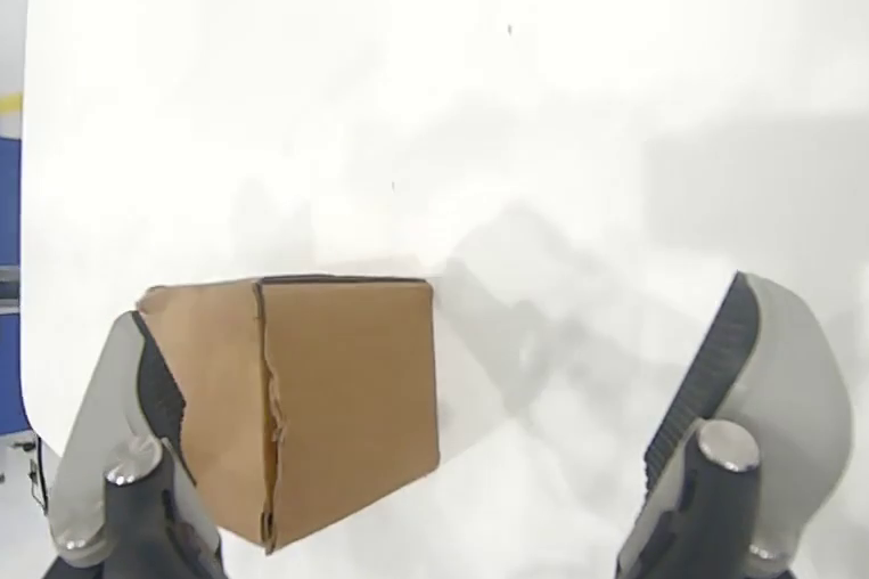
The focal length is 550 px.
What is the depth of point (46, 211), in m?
0.522
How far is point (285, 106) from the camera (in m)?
0.280
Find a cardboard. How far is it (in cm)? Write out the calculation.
Location: (308, 382)
Endpoints: (282, 276), (305, 534)
Size in the image = sqrt((305 - 282)**2 + (534 - 276)**2) = 259 px
Actual size ~ 7.9 cm
Depth = focal length * actual size / size in the image = 550 * 7.9 / 259 = 16.8 cm
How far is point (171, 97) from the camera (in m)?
0.356
